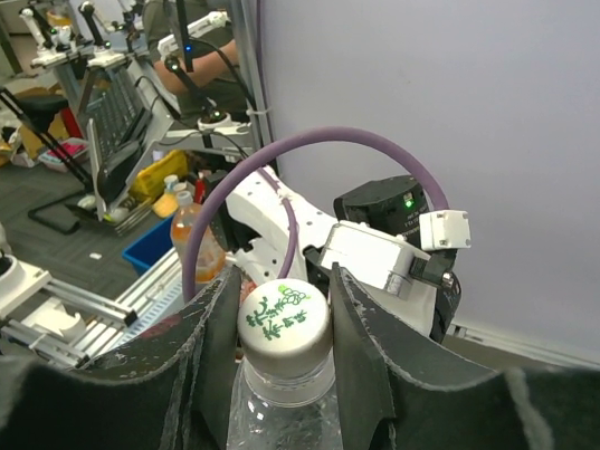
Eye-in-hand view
the spot at column 570, row 66 depth estimate ... 514 millimetres
depth gap the spot at column 24, row 154 vs the spot at column 444, row 276 ... 3194 millimetres
measured distance the spot at column 152, row 249 to the spot at column 570, row 66 ... 1551 millimetres
viewer distance to the spot at column 154, row 308 ... 907 millimetres
camera-nearest of the spot at column 235, row 3 and the spot at column 363, row 279 ... The spot at column 363, row 279
the spot at column 152, row 249 observed depth ... 1738 millimetres
